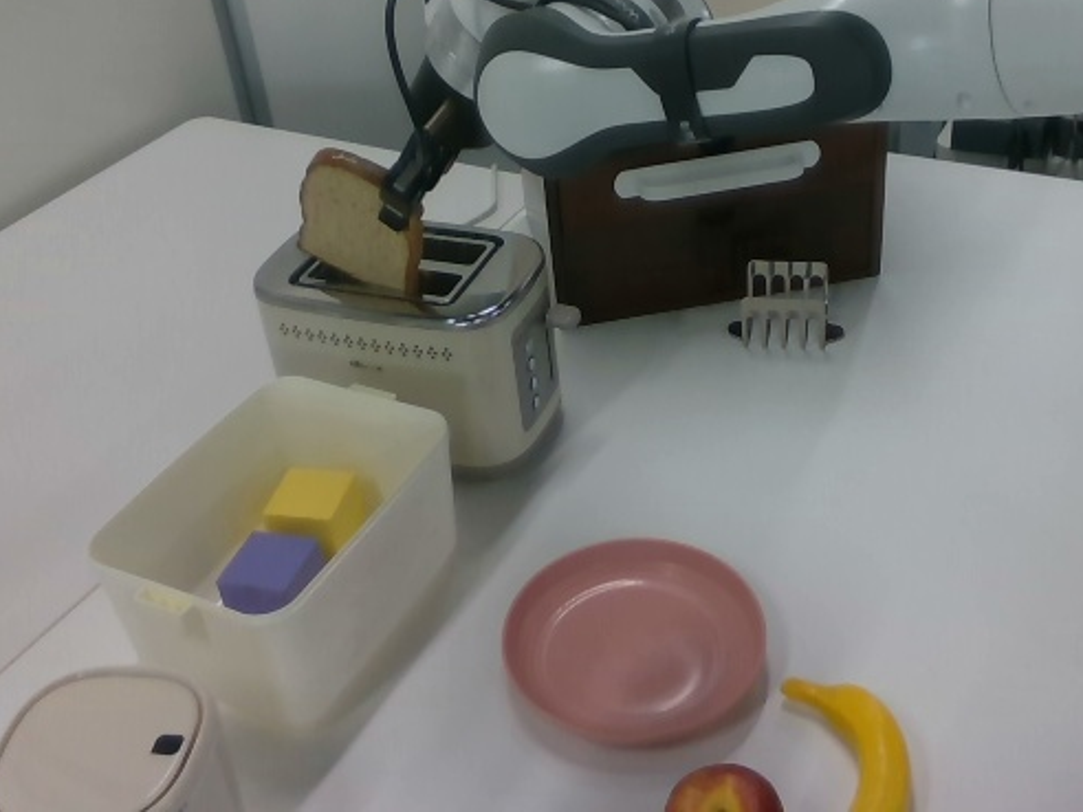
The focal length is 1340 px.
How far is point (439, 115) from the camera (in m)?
0.953
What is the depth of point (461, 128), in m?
0.956
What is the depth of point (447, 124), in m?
0.955
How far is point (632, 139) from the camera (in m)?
0.764
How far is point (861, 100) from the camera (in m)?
0.695
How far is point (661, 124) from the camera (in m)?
0.749
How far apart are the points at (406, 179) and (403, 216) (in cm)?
9.0
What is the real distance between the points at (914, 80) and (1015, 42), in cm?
5.4
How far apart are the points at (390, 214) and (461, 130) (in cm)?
13.1
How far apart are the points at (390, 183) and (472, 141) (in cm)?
6.7
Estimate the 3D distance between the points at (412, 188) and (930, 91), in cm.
41.5
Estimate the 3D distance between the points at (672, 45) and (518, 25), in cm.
10.2
